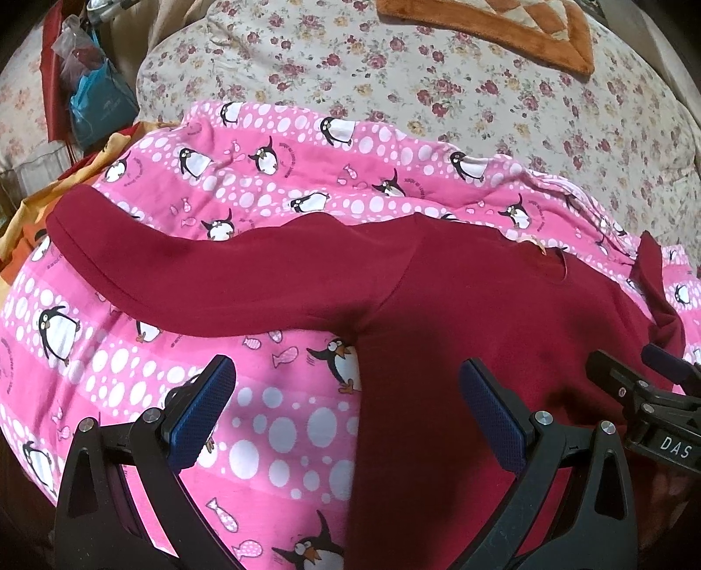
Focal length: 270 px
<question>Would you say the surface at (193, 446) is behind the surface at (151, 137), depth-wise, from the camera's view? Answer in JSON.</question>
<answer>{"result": false}</answer>
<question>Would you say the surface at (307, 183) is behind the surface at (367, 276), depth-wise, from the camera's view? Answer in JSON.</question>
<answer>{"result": true}</answer>
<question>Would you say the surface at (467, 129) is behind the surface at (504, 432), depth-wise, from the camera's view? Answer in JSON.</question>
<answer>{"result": true}</answer>
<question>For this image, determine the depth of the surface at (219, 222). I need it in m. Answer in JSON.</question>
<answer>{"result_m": 0.308}</answer>
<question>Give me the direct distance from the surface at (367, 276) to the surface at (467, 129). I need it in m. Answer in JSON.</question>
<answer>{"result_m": 0.295}</answer>
